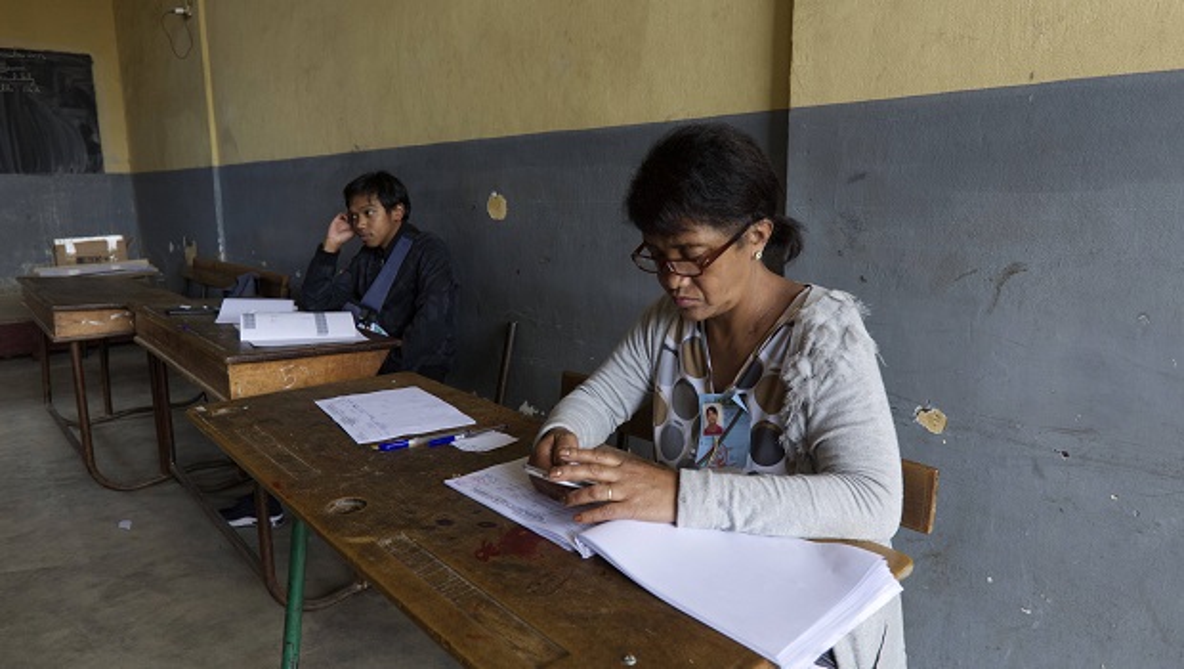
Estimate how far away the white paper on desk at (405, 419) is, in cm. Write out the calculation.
Edges: (316, 401), (474, 424)
Real span ≈ 32.8 cm
Apparent span = √((474 − 316)² + (424 − 401)²) = 160 px
Focal length ≈ 760 px
Depth = focal length × real span / apparent span = 760 × 32.8 / 160 = 155.8 cm
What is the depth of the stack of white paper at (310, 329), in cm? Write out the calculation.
Edges: (238, 330), (357, 327)
Real span ≈ 35.9 cm
Apparent span = √((357 − 238)² + (330 − 327)²) = 119 px
Depth = focal length × real span / apparent span = 760 × 35.9 / 119 = 229.3 cm
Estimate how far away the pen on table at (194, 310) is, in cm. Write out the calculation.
Edges: (165, 310), (217, 310)
Real span ≈ 19.7 cm
Apparent span = 217 − 165 = 52 px
Depth = focal length × real span / apparent span = 760 × 19.7 / 52 = 287.9 cm
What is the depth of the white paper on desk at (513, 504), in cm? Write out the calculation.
Edges: (453, 478), (593, 553)
Real span ≈ 23.2 cm
Apparent span = √((593 − 453)² + (553 − 478)²) = 159 px
Depth = focal length × real span / apparent span = 760 × 23.2 / 159 = 110.9 cm
